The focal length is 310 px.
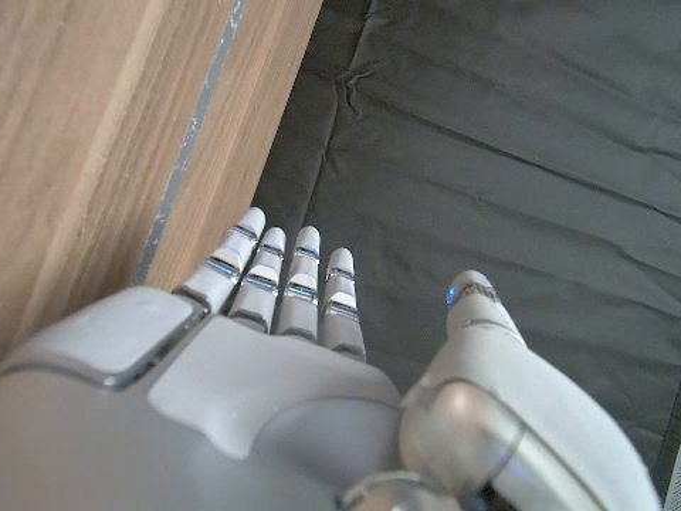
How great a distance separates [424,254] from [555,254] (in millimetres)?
236

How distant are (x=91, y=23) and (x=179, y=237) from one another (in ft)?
0.537

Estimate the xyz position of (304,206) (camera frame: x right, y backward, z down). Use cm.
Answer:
(-6.3, -53.7, -7.7)

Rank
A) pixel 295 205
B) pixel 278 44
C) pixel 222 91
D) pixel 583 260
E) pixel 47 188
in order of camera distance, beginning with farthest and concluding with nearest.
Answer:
pixel 583 260
pixel 295 205
pixel 278 44
pixel 222 91
pixel 47 188

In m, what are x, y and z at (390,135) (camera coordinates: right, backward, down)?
(0.086, -0.559, -0.191)

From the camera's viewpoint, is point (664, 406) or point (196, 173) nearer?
point (196, 173)

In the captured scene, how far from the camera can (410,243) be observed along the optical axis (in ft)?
1.817

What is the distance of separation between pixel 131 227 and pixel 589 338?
27.94 inches

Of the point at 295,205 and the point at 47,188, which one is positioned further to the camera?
the point at 295,205

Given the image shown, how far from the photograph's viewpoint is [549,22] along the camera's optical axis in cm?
59.8

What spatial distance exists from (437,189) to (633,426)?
52.7 cm

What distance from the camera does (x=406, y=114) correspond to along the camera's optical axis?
22.18 inches

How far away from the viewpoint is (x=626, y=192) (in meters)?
0.600

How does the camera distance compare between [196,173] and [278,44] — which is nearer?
[196,173]

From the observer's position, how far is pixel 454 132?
57.1cm

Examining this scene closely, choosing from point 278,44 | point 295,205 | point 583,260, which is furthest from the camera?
point 583,260

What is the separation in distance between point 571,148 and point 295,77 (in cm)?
50.0

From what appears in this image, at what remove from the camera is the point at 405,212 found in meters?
0.555

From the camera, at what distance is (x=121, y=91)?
14.5 cm

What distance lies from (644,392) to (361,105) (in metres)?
0.692

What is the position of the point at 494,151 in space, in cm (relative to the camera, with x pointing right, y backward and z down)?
(26.9, -57.7, -16.9)

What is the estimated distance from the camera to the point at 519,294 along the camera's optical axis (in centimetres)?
57.1

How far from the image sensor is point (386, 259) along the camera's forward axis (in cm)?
54.8
